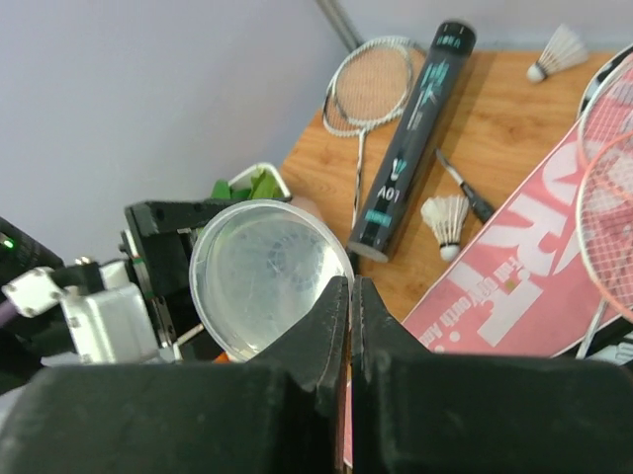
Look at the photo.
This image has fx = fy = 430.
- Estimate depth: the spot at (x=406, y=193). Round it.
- approximately 0.60 metres
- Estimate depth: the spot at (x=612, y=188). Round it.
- approximately 0.45 metres
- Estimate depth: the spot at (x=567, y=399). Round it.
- approximately 0.03 metres
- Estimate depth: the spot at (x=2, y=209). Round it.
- approximately 0.65 metres
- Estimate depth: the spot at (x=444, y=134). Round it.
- approximately 0.67 metres
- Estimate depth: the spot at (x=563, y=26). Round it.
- approximately 0.57 metres
